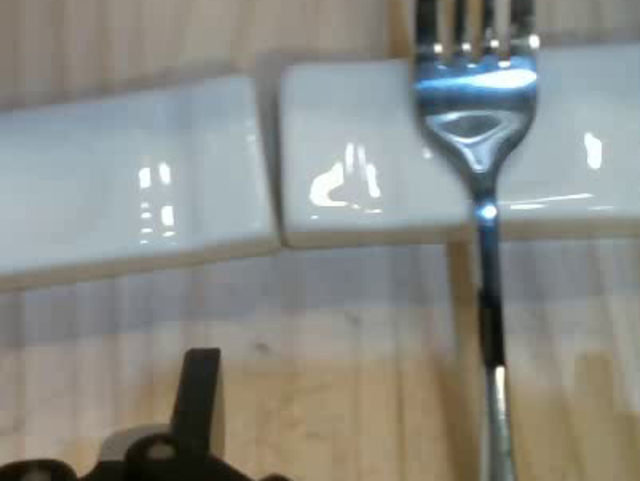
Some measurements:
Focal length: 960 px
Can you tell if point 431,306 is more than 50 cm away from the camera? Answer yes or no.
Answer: no
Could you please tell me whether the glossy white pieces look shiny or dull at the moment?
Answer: They look shiny, with bright reflections on their surfaces.
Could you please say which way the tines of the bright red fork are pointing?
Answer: The fork is silver, not red; its tines point toward the top.
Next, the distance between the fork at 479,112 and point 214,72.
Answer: around 7.1 cm
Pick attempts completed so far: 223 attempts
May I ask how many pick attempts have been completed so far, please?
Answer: So far, 223 attempts have been completed.
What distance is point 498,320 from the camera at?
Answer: around 23.0 cm
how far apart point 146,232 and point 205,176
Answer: around 1.9 cm
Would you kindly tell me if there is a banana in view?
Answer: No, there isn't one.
